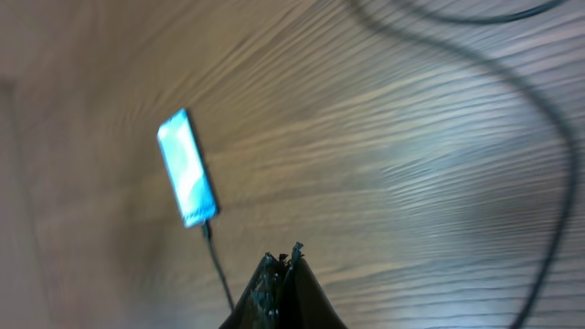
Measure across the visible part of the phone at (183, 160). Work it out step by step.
Actual size ≈ 15.9 cm
Opposite edges: (169, 118), (203, 221)
Size in pixels = √((203 - 169)² + (221 - 118)²) = 108 px
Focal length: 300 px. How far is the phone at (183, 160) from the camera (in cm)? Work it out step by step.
Distance from the camera = focal length · actual size / size in pixels = 300 · 15.9 / 108 = 44.2 cm
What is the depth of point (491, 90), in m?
0.231
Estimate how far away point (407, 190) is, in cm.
27.1
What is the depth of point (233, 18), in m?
0.369
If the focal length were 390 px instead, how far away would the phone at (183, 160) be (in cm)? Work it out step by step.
Distance from the camera = focal length · actual size / size in pixels = 390 · 15.9 / 108 = 57.4 cm
